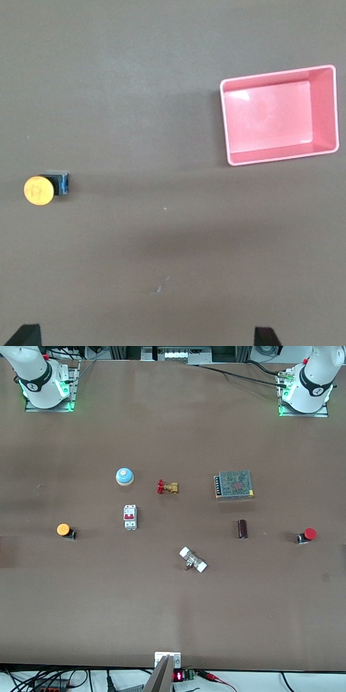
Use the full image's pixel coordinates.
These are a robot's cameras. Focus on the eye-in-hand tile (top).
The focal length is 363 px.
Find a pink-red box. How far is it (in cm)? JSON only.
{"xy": [282, 155], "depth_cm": 47.9}
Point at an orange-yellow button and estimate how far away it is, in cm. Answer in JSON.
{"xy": [39, 189], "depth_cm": 47.3}
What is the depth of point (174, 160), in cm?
54.0
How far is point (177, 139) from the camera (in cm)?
53.3
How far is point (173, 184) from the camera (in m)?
0.548
